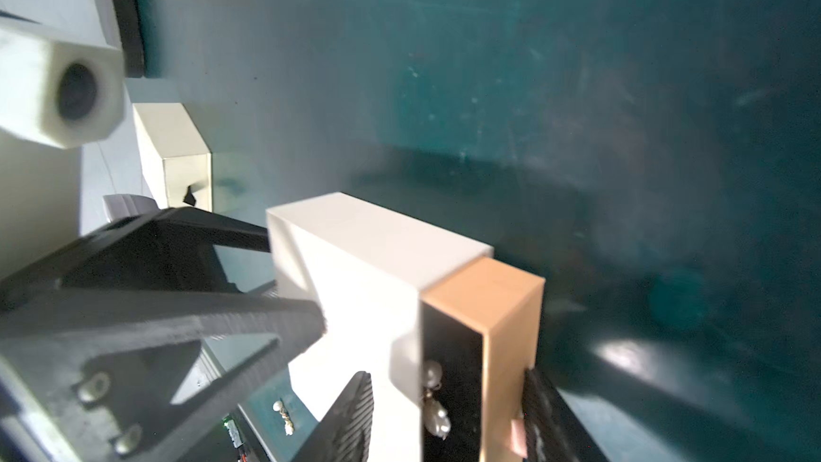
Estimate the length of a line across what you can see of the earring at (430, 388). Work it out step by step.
Real size ≈ 2.1 cm
Edge pixels: (426, 361), (439, 437)
Size in pixels = √((439 - 426)² + (437 - 361)²) = 77 px
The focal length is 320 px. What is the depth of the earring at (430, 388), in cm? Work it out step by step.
Distance = focal length × real size / size in pixels = 320 × 2.1 / 77 = 8.7 cm
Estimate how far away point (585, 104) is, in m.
0.084
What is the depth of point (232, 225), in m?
0.159
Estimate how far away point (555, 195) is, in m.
0.093
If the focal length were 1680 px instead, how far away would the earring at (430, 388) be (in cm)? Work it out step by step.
Distance = focal length × real size / size in pixels = 1680 × 2.1 / 77 = 45.8 cm
